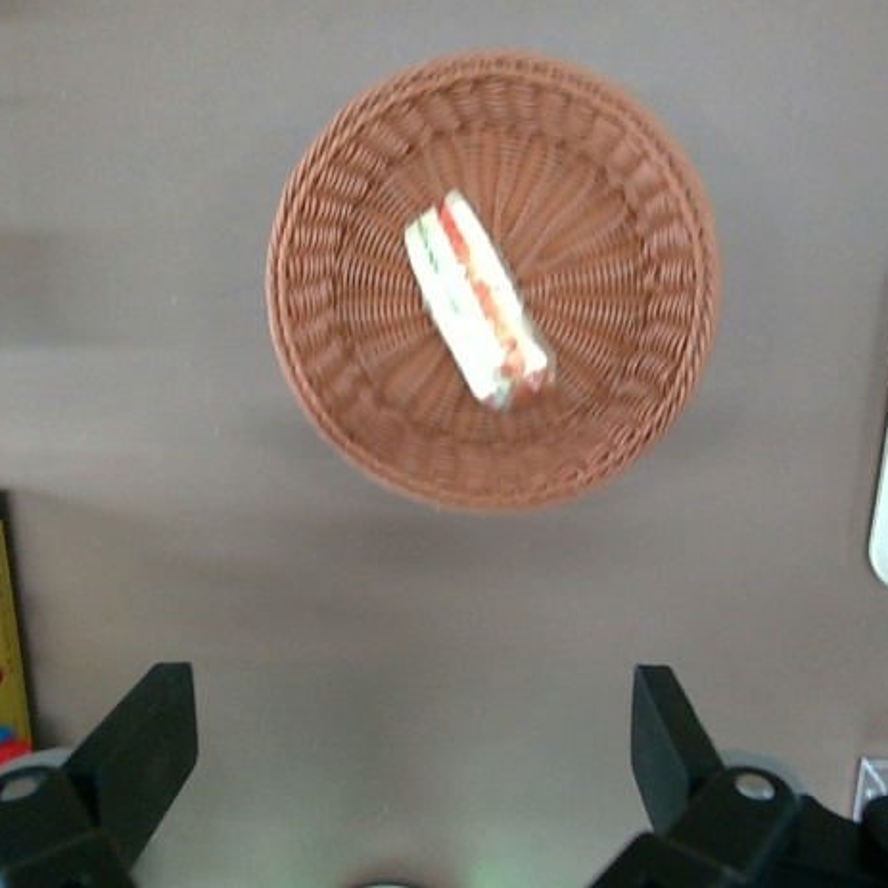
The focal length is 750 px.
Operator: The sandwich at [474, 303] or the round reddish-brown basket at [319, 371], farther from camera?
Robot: the round reddish-brown basket
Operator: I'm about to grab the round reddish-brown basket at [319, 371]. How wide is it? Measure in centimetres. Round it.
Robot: 29cm
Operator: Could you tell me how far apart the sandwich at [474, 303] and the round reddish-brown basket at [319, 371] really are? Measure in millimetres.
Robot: 133mm
